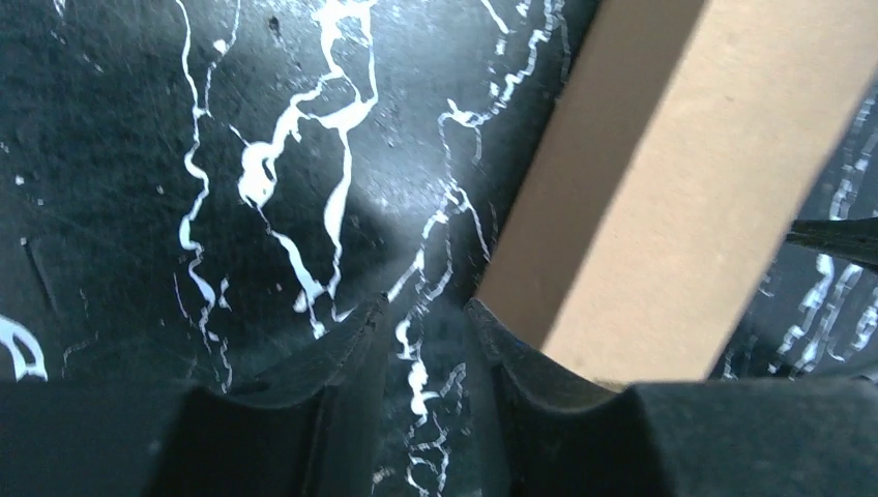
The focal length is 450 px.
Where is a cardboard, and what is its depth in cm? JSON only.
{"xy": [714, 90], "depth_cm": 13.7}
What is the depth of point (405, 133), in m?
0.158
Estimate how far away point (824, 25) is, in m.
0.145
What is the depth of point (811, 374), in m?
0.371
